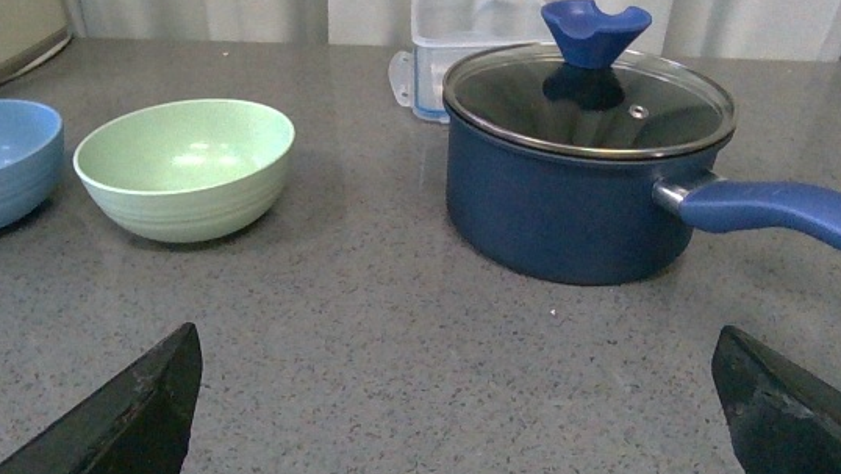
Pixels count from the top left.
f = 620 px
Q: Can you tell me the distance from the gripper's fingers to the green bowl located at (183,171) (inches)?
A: ~14.5 inches.
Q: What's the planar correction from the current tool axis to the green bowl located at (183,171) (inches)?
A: Left: 6.1 inches, down: 5.1 inches.
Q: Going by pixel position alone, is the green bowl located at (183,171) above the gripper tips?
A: Yes.
